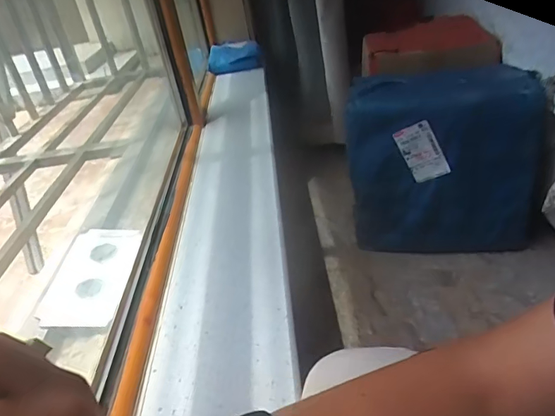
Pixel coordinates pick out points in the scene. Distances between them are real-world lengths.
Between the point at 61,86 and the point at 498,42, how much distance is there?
125.1cm

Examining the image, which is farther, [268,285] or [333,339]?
[333,339]

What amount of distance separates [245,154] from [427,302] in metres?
0.49

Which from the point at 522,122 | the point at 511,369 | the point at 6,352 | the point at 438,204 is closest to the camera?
the point at 6,352

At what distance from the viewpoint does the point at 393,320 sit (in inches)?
35.92

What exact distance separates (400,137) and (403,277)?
310 millimetres

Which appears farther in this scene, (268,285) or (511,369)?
(268,285)

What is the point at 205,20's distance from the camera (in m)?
1.48

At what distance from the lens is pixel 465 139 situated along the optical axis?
2.920 feet

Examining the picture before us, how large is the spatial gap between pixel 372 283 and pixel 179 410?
67.1 centimetres

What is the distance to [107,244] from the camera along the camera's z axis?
0.65 metres

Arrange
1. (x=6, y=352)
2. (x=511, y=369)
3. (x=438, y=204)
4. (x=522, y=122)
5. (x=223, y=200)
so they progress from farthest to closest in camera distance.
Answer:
(x=438, y=204) → (x=522, y=122) → (x=223, y=200) → (x=511, y=369) → (x=6, y=352)

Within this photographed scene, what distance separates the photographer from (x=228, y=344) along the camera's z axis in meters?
0.48

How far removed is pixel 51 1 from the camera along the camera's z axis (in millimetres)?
1414

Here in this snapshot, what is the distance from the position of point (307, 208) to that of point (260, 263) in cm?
66.3

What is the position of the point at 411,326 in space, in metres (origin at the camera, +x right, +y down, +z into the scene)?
(0.266, 0.236, 0.893)

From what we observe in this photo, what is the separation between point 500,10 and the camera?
0.94 metres

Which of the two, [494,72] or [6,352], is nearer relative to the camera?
[6,352]

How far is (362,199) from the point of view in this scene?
1.01m

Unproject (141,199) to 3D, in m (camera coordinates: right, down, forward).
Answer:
(-0.240, -0.016, 0.784)

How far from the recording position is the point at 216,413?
16.23 inches

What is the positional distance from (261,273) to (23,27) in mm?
1100

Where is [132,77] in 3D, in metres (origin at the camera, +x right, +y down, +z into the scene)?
(-0.511, -0.458, 1.561)
